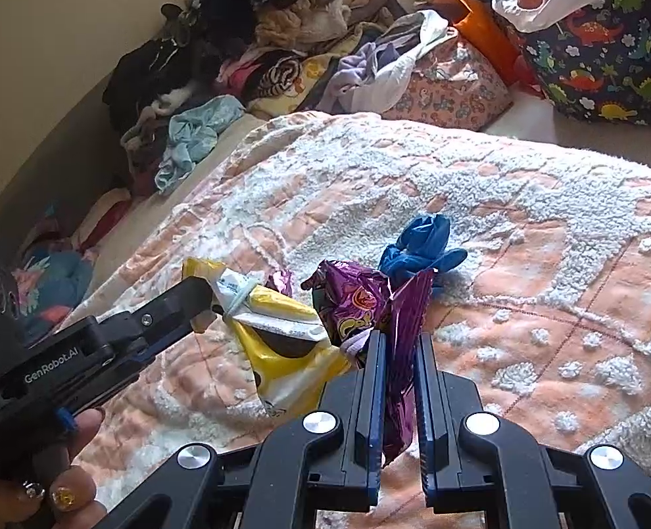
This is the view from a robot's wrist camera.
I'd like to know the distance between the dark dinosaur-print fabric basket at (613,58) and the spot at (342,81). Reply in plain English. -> Somewhere around 87.2 cm.
